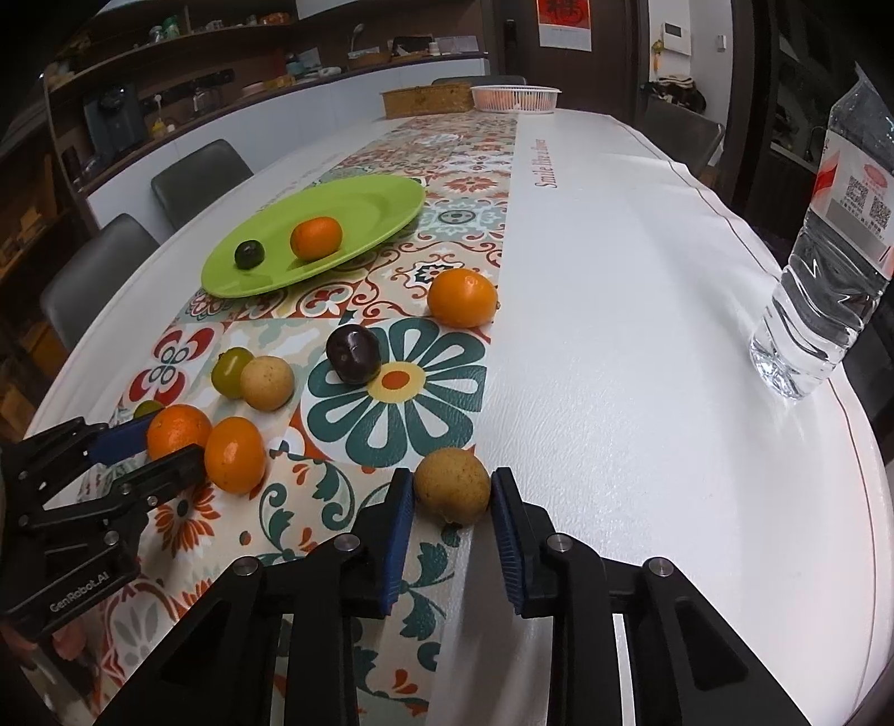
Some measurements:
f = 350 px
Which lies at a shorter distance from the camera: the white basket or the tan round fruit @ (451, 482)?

The tan round fruit

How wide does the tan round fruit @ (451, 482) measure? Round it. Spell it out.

Three centimetres

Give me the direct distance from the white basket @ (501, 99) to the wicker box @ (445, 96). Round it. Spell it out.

Sixteen centimetres

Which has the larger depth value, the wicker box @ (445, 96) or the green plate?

The wicker box

